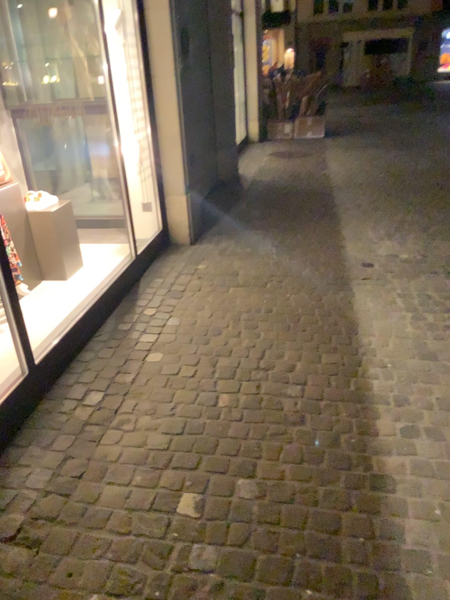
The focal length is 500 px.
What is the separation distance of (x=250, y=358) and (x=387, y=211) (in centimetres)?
287

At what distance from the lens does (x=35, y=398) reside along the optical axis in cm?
225

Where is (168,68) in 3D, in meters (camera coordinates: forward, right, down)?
(3.73, -0.42, -1.70)

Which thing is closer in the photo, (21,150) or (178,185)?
(178,185)

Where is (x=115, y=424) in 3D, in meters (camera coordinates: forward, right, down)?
(2.13, -0.47, 0.56)

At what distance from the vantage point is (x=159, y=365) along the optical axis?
253 cm

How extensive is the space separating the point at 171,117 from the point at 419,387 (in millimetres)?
2726

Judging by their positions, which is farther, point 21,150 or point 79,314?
point 21,150

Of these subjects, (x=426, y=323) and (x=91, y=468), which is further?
(x=426, y=323)

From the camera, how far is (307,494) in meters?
1.75

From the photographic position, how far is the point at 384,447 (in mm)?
1942

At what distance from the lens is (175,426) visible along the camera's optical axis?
211 centimetres

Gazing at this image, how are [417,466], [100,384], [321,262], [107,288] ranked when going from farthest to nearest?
[321,262], [107,288], [100,384], [417,466]

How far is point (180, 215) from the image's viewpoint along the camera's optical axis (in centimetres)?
414

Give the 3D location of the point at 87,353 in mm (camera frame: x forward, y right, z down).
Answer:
(2631, -728, 321)

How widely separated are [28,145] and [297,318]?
3000mm

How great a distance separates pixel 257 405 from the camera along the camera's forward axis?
7.29ft

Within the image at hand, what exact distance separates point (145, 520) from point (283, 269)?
2.29 m

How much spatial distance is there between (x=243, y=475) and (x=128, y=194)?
7.38 feet

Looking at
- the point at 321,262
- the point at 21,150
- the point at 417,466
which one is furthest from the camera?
the point at 21,150

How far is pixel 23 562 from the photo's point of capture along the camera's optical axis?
155cm

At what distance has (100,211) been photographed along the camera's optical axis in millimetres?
4738

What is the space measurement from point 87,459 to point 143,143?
285 centimetres
